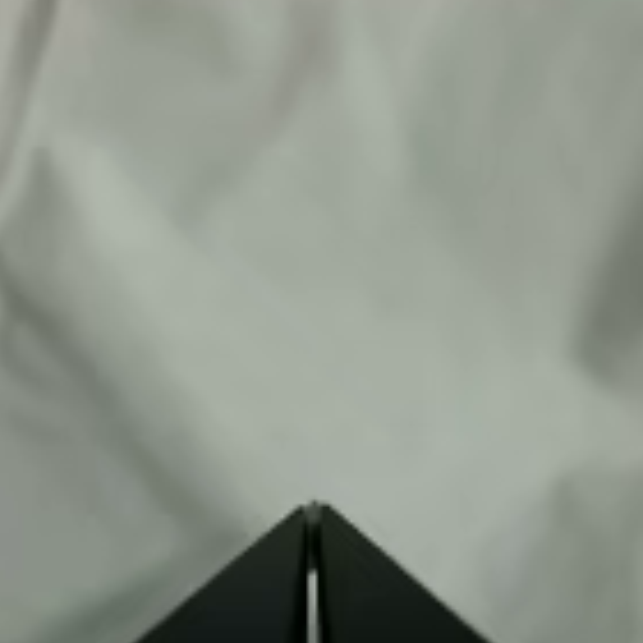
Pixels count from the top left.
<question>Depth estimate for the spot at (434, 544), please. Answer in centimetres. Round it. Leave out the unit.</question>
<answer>28</answer>
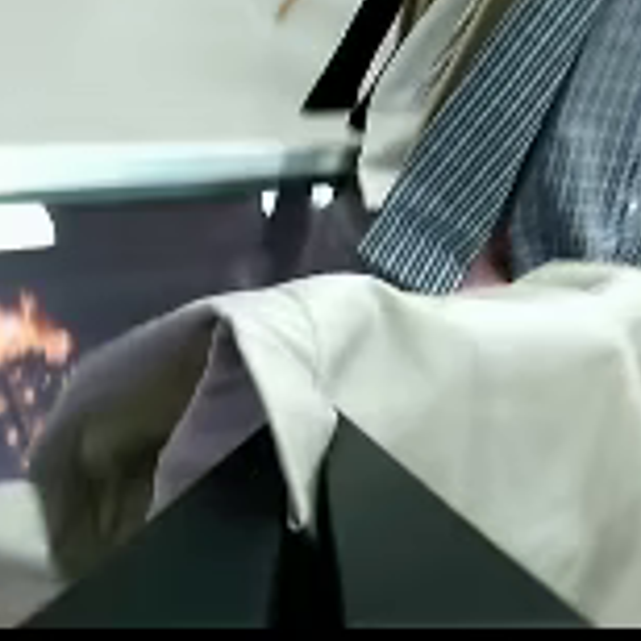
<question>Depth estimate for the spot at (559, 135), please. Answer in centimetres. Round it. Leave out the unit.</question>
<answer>108</answer>
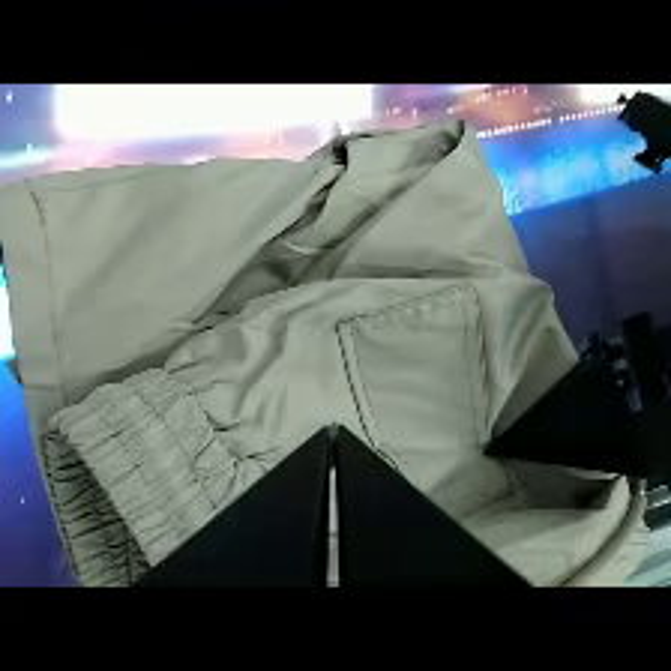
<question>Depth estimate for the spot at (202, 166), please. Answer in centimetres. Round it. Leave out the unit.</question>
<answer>35</answer>
